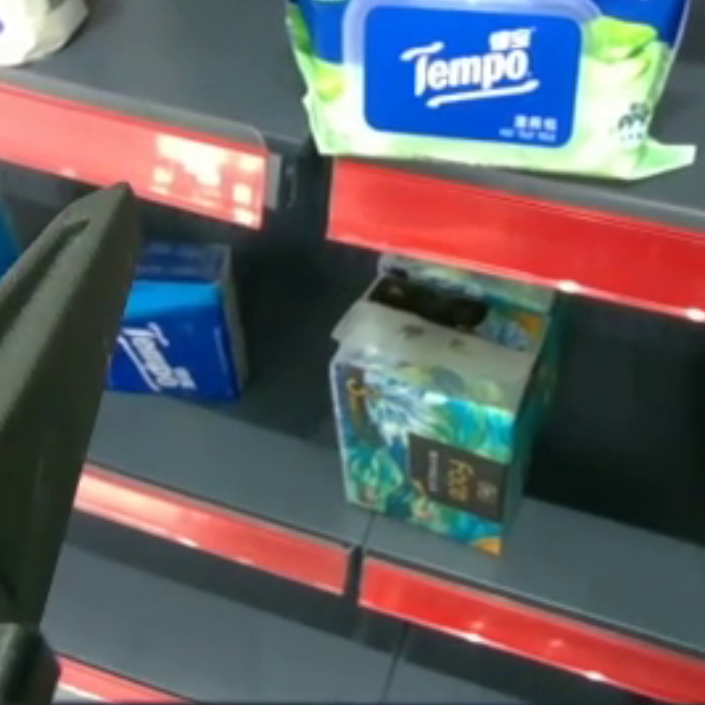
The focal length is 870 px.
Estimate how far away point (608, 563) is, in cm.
68.6
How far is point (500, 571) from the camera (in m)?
0.676
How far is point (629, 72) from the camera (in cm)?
37.4
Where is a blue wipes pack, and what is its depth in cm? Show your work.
Position in the image: (479, 46)
Opposite edges: (290, 36), (670, 55)
Apparent size = √((670 − 290)² + (55 − 36)²) = 380 px
Physical size ≈ 17.2 cm
Depth = focal length × physical size ÷ apparent size = 870 × 17.2 ÷ 380 = 39.4 cm
